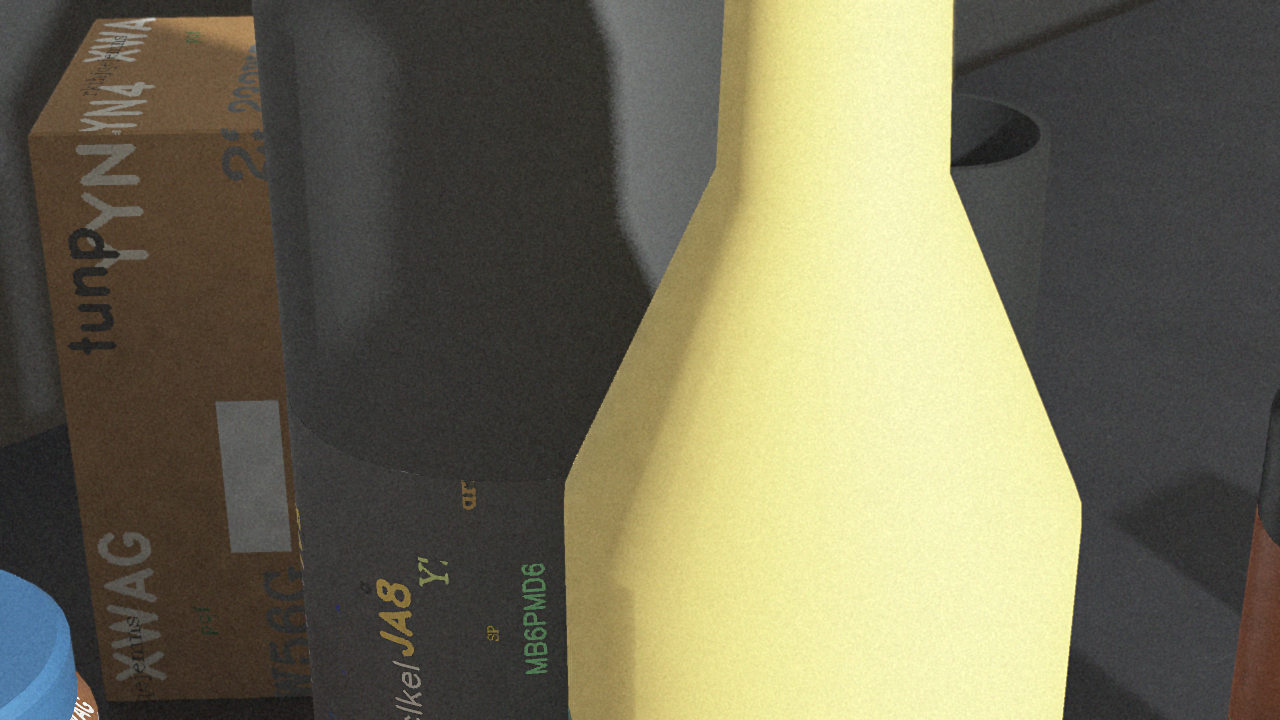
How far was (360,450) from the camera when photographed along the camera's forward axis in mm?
400

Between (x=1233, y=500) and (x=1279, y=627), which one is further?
(x=1233, y=500)

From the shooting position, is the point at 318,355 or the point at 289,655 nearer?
the point at 318,355

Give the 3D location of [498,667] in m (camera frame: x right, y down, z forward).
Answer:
(-0.026, 0.057, 0.412)

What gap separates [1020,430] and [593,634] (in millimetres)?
67

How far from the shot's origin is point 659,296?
312 mm

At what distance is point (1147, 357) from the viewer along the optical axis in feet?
2.551

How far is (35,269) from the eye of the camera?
0.924 meters

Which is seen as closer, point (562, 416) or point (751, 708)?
point (751, 708)

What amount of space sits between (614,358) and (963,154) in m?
0.341

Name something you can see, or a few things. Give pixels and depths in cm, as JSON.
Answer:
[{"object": "box", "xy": [173, 359], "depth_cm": 55.2}]

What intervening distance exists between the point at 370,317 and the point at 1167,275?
516 millimetres

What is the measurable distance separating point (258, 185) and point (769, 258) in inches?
10.36

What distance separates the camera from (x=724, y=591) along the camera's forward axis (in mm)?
297

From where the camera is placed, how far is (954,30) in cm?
132.7

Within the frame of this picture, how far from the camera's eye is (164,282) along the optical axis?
542 mm

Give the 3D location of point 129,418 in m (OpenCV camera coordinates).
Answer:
(-0.128, 0.015, 0.559)

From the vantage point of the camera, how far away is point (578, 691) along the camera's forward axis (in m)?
0.330
